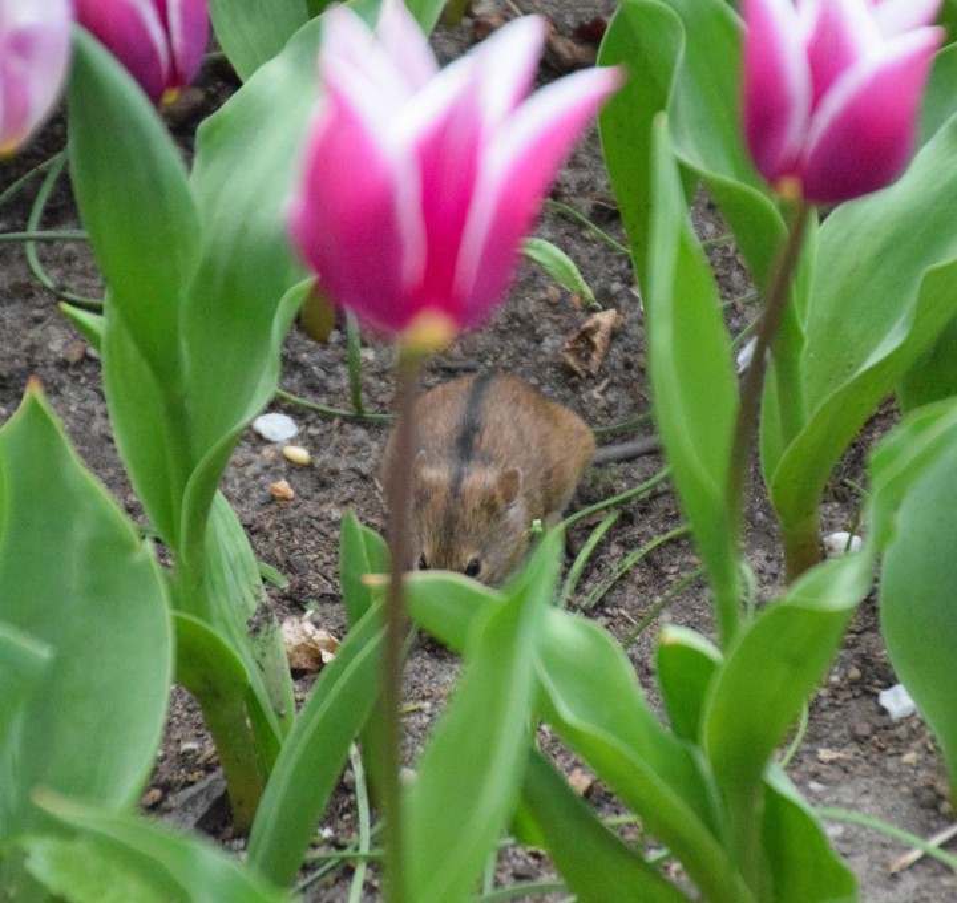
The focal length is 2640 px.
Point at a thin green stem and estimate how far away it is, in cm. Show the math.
Position in the image: (758, 388)
Edge pixels: (722, 639), (802, 201)
Size in the image = √((802 − 722)² + (639 − 201)²) = 445 px
Real size ≈ 12.1 cm
Depth = focal length × real size ÷ size in the image = 2640 × 12.1 ÷ 445 = 71.8 cm
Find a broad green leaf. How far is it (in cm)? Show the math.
Position in the image: (693, 379)
Edge pixels: (661, 120), (729, 638)
Size in the image = √((729 − 661)² + (638 − 120)²) = 522 px
Real size ≈ 14.9 cm
Depth = focal length × real size ÷ size in the image = 2640 × 14.9 ÷ 522 = 75.4 cm
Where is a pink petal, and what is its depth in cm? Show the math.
Position in the image: (444, 173)
Edge pixels: (431, 306), (452, 64)
Size in the image = √((452 − 431)² + (306 − 64)²) = 243 px
Real size ≈ 5.0 cm
Depth = focal length × real size ÷ size in the image = 2640 × 5.0 ÷ 243 = 54.3 cm
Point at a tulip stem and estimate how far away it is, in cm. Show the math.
Position in the image: (398, 618)
Edge pixels: (390, 901), (406, 351)
Size in the image = √((406 − 390)² + (901 − 351)²) = 550 px
Real size ≈ 12.2 cm
Depth = focal length × real size ÷ size in the image = 2640 × 12.2 ÷ 550 = 58.6 cm
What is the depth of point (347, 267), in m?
0.545
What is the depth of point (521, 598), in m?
0.634
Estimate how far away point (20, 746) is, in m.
0.739
